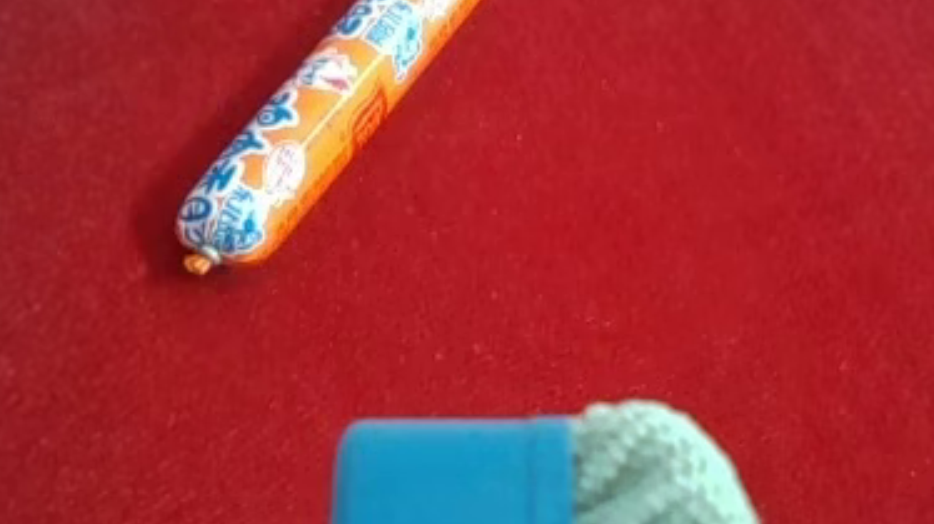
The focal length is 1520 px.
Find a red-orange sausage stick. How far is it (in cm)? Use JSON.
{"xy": [345, 86], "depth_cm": 44.5}
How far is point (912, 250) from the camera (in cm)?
56.4
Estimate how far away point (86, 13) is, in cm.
44.5
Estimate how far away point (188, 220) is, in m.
0.41
